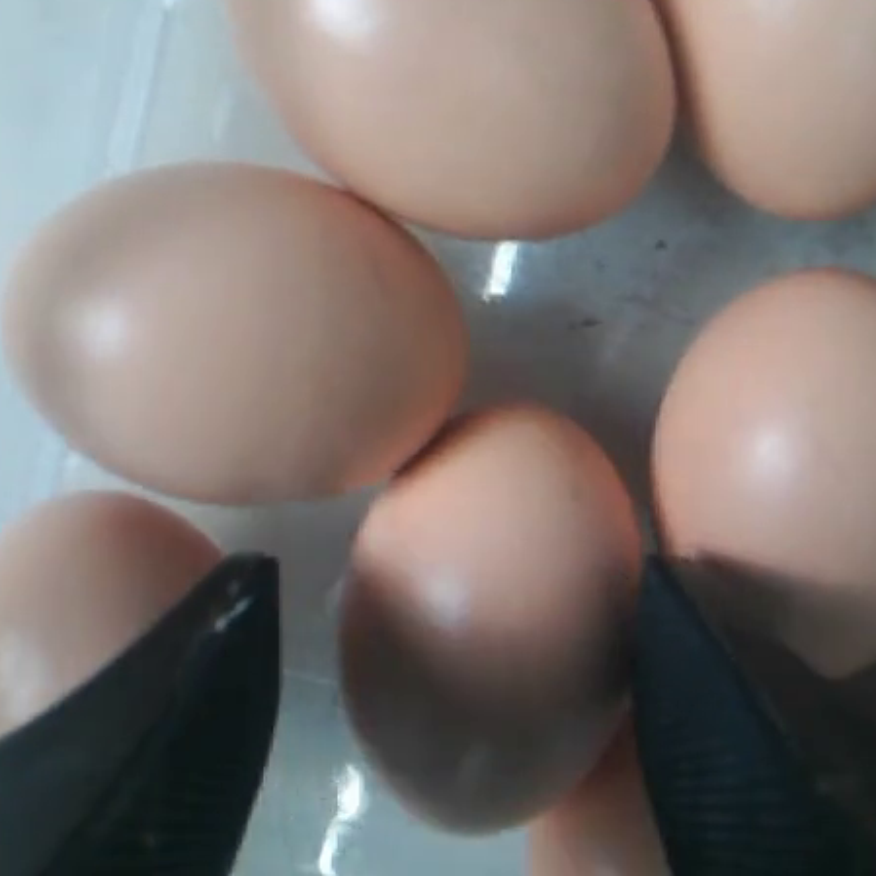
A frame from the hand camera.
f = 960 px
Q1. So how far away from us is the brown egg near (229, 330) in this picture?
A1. About 104 mm

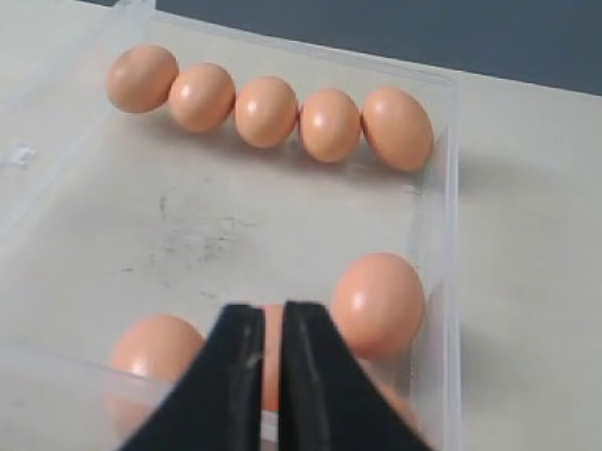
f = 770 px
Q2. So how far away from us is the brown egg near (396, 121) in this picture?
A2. About 482 mm

